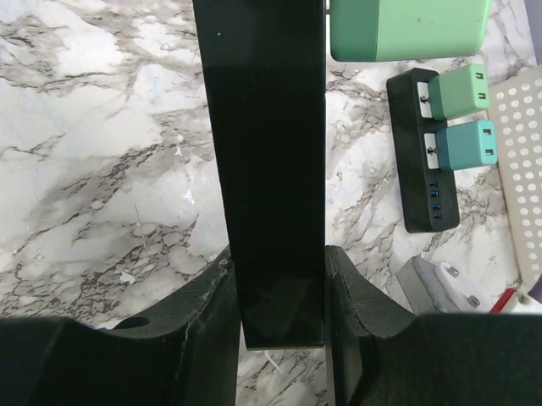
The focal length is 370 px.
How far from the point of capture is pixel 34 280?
0.21 metres

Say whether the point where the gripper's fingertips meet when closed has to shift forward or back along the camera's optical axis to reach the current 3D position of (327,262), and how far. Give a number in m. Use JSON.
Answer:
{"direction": "back", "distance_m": 0.023}

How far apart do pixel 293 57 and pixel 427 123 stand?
0.945 ft

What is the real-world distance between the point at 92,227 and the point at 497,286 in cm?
45.3

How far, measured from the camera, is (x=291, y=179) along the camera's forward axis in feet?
0.35

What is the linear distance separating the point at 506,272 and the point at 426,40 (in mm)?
456

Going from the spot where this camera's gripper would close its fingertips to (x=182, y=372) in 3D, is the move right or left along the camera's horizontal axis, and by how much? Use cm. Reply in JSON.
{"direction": "left", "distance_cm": 2.2}

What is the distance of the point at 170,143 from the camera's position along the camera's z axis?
0.817 feet

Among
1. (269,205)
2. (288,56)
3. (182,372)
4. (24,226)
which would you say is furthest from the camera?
(24,226)

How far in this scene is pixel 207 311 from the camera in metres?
0.09

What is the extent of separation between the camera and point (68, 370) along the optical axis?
0.131ft

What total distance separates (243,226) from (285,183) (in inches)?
0.79

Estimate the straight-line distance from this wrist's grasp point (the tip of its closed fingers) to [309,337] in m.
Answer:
0.03

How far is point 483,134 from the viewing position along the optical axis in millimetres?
302

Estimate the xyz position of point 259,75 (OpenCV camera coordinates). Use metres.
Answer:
(-0.003, -0.032, 0.094)

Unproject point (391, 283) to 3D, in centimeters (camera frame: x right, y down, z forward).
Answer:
(11.6, 7.8, 34.2)

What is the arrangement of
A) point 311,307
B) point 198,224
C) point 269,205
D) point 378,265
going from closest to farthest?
point 269,205 < point 311,307 < point 198,224 < point 378,265

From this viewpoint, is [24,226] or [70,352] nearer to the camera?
[70,352]

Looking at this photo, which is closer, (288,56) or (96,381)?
(96,381)

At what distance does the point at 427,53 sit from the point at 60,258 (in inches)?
8.27

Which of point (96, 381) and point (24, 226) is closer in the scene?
point (96, 381)

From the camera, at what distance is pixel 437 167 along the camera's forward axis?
0.34 meters

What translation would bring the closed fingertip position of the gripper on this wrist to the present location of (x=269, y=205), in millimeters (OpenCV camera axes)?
(-7, -20, -37)

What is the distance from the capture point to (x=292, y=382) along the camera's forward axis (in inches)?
11.03

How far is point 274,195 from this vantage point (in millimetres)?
111

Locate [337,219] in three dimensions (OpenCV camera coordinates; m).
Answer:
(0.058, 0.014, 0.314)

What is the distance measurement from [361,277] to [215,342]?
0.143ft
